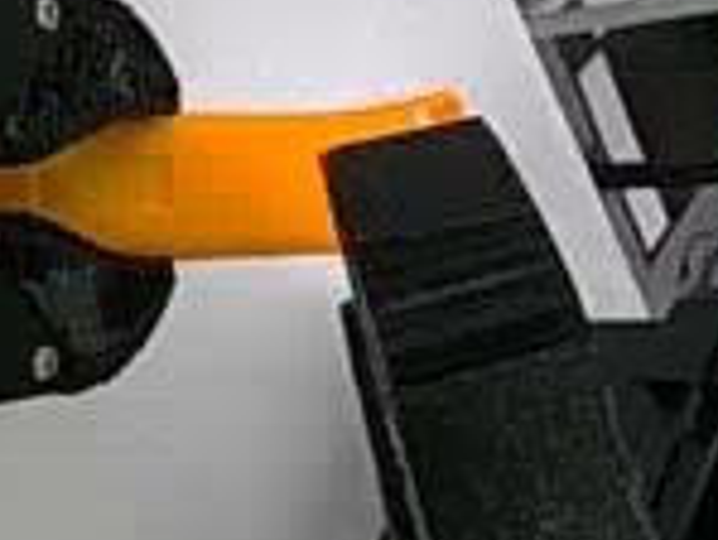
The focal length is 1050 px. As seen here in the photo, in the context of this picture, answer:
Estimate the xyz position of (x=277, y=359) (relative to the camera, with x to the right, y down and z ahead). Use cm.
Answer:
(-3.1, 3.5, 43.2)

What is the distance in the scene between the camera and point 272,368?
1.415 ft

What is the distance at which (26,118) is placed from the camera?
6.27 inches

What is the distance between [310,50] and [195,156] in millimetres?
251

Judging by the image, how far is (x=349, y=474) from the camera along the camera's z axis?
0.462 metres

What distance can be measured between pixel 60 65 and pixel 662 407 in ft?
1.032

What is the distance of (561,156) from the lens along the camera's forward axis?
56.7 cm

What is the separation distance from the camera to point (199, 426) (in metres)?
0.408

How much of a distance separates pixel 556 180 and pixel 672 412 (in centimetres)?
18.8

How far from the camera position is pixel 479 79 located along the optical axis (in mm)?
515

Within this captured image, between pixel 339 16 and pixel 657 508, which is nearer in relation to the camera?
pixel 657 508

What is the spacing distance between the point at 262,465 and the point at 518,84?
238 mm

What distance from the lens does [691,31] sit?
216.3 centimetres

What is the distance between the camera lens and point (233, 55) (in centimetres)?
41.5

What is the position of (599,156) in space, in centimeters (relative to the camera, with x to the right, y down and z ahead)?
(45.4, -21.3, 191.7)

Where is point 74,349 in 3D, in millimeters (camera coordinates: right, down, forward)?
(-45, 12, 176)

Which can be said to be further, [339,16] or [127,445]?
[339,16]

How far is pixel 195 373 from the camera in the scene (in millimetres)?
407

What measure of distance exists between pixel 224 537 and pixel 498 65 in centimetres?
26.4

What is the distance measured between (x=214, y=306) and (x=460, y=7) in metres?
0.199
